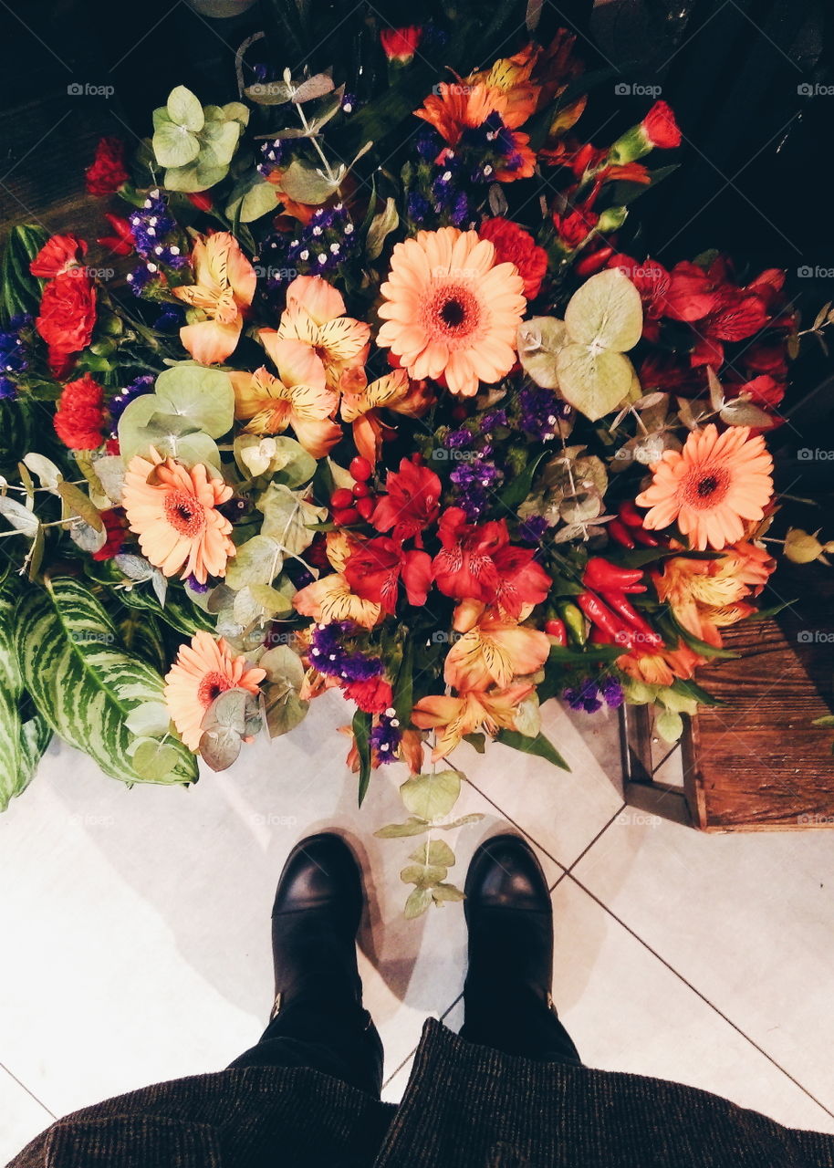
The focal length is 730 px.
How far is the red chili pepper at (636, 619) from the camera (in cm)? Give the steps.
Endpoints: (609, 591), (655, 648)
Real size ~ 7.2 cm
Size in the image = sqrt((655 - 609)**2 + (648 - 591)**2) = 73 px
Depth = focal length * real size / size in the image = 730 * 7.2 / 73 = 72.0 cm
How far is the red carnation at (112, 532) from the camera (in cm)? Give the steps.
Endpoints: (114, 509), (103, 560)
Real size ~ 5.4 cm
Size in the image = sqrt((114 - 103)**2 + (560 - 509)**2) = 52 px
Depth = focal length * real size / size in the image = 730 * 5.4 / 52 = 75.8 cm
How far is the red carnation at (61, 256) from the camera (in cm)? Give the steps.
Endpoints: (29, 268), (86, 245)
Real size ~ 5.9 cm
Size in the image = sqrt((86 - 29)**2 + (268 - 245)**2) = 61 px
Depth = focal length * real size / size in the image = 730 * 5.9 / 61 = 70.6 cm
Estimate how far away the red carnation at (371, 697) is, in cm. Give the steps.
Endpoints: (344, 695), (392, 695)
Real size ~ 4.5 cm
Size in the image = 392 - 344 = 48 px
Depth = focal length * real size / size in the image = 730 * 4.5 / 48 = 68.4 cm
